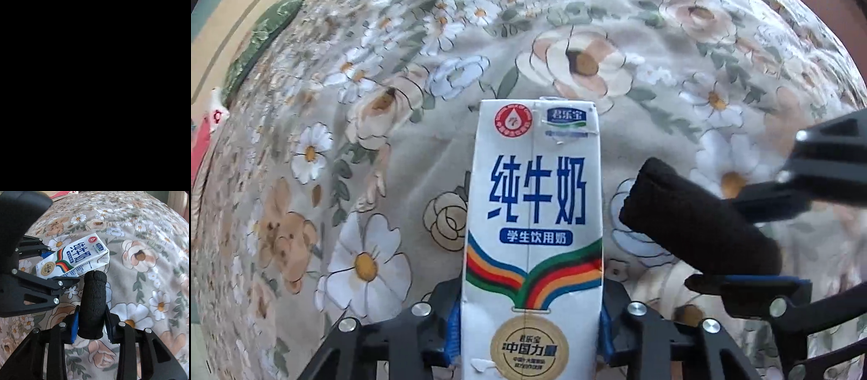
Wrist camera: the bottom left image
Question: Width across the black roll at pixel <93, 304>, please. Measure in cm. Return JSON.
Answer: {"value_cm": 2.8}

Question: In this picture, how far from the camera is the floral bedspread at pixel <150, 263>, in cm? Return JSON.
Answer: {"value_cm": 14.6}

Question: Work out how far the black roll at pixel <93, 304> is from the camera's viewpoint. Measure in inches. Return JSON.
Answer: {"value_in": 3.5}

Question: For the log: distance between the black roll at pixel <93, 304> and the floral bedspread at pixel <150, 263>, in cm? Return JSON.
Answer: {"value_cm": 14.5}

